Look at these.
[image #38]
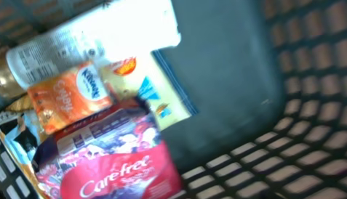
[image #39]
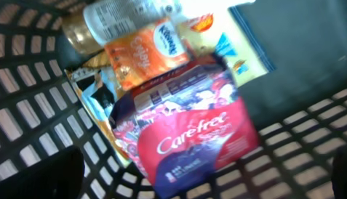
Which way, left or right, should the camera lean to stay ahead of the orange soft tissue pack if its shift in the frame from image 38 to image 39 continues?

right

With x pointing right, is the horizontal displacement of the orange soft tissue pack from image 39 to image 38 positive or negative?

negative

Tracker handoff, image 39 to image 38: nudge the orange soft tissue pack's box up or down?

down

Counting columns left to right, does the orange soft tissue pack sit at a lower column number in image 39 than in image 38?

no

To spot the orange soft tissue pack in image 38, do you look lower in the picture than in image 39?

yes

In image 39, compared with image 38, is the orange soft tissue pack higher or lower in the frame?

higher

